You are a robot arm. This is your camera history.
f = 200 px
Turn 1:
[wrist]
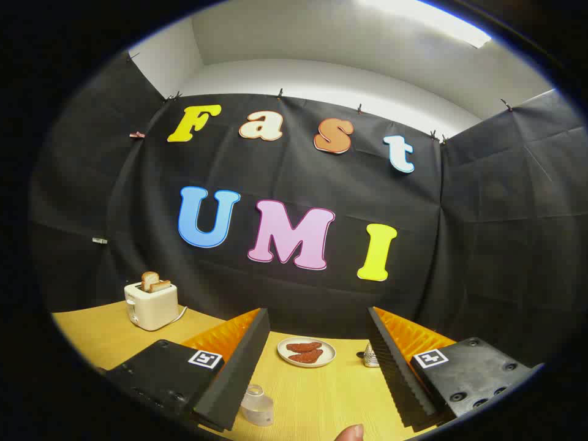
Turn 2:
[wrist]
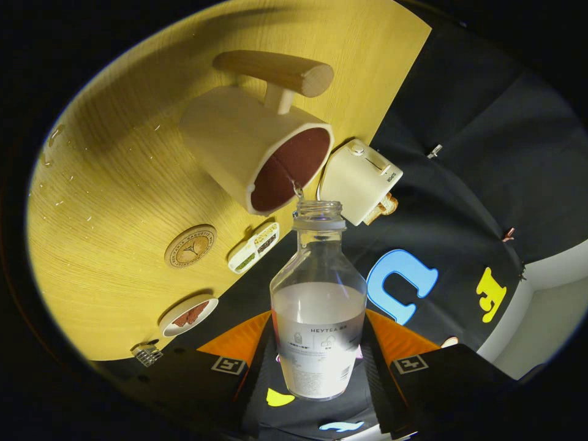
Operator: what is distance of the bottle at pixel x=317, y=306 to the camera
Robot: 95 mm
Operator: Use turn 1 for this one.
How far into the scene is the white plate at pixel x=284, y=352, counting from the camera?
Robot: 534 mm
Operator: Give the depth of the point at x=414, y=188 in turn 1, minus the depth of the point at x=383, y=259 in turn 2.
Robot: 177 mm
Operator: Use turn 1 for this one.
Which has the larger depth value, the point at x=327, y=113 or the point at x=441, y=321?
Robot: the point at x=327, y=113
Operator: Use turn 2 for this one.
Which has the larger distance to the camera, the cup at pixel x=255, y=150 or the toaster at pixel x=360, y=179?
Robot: the toaster
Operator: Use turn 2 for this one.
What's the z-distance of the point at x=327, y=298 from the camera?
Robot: 96 mm
